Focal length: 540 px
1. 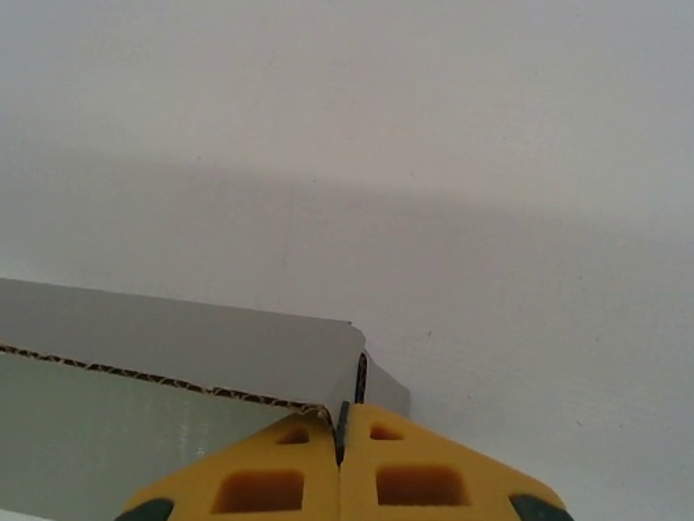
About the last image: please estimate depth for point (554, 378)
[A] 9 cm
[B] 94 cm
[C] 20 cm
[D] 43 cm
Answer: C
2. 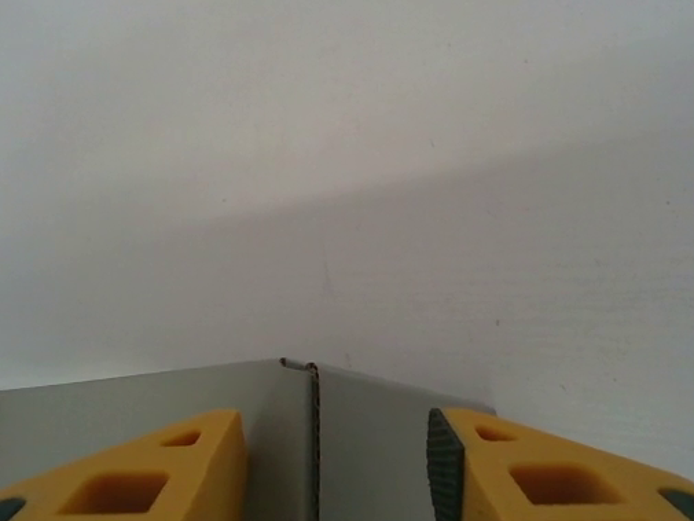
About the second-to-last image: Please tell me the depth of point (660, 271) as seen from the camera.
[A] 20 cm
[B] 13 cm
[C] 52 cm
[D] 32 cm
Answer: A
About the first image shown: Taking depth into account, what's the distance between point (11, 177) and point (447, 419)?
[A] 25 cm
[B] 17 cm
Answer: A
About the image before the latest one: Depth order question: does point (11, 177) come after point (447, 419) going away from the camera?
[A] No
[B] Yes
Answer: B
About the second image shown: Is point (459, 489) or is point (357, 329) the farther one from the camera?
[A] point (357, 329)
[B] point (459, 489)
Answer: A
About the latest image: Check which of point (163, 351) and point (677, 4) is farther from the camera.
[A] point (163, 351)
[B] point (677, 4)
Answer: A
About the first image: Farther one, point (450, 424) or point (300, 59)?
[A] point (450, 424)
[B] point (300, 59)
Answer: B
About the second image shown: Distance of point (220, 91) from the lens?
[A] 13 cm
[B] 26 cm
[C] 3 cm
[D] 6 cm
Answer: B
